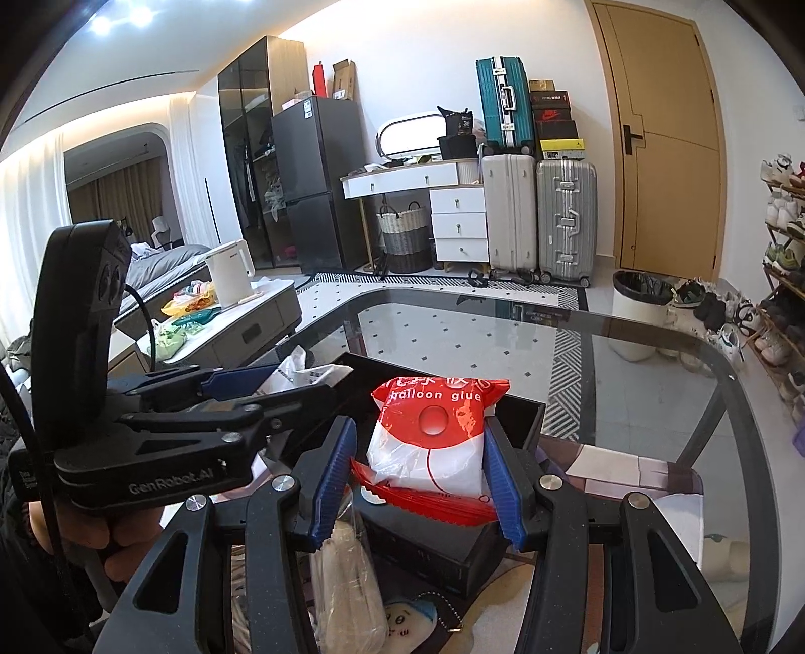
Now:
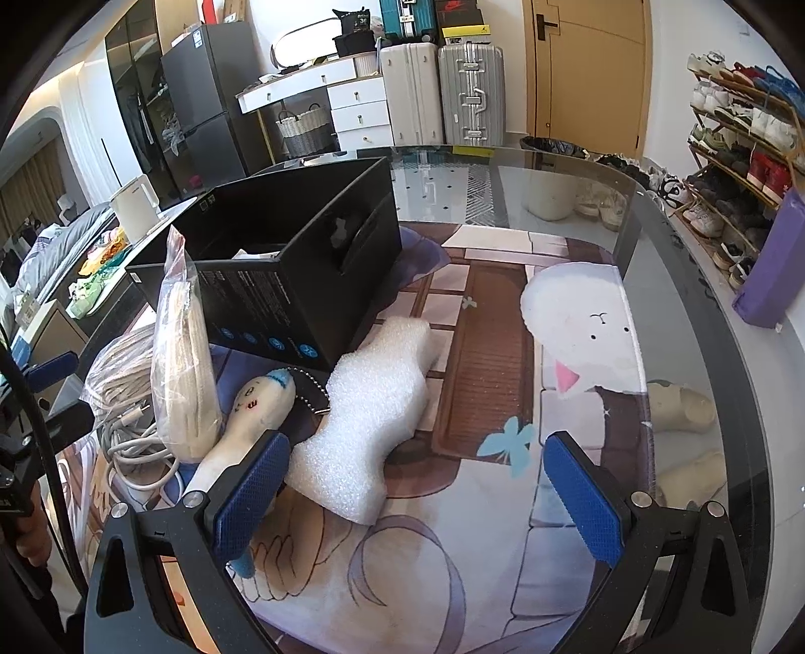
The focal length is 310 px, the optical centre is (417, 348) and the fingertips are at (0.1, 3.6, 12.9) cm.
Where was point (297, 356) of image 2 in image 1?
[440, 587]
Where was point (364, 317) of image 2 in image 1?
[497, 547]
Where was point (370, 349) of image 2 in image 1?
[514, 606]
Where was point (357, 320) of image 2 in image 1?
[491, 548]
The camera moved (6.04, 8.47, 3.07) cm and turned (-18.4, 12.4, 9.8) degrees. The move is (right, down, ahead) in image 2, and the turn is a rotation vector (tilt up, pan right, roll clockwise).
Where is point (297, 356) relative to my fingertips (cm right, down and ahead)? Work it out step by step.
In image 1: (440, 587)
Lens distortion: too large to triangulate
Depth ≈ 15.6 cm
Right of the camera ≈ -6.4 cm
Down from the camera ≈ 0.4 cm
From the fingertips = (right, down, depth) − fingertips = (-6.4, 0.4, 15.6) − (0.1, 3.6, 12.9) = (-6.5, -3.2, 2.7) cm
Between the fingers? no
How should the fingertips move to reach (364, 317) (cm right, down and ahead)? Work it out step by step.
In image 1: (497, 547)
Lens distortion: too large to triangulate
Depth ≈ 18.1 cm
Right of the camera = (x − centre x) × depth ÷ focal length = (364 − 417) × 18.1 ÷ 310 = -3.1 cm
Down from the camera = (y − centre y) × depth ÷ focal length = (317 − 348) × 18.1 ÷ 310 = -1.8 cm
From the fingertips = (right, down, depth) − fingertips = (-3.1, -1.8, 18.1) − (0.1, 3.6, 12.9) = (-3.2, -5.4, 5.2) cm
Between the fingers? no
